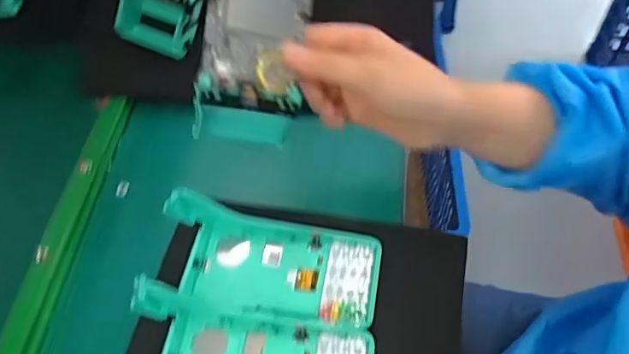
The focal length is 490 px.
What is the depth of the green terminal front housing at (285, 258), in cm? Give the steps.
Opposite edges: (165, 215), (380, 271)
True size ≈ 17.0 cm
Apparent size = √((380 − 165)² + (271 − 215)²) = 222 px
Distance from the camera = focal length × true size / apparent size = 490 × 17.0 / 222 = 37.5 cm
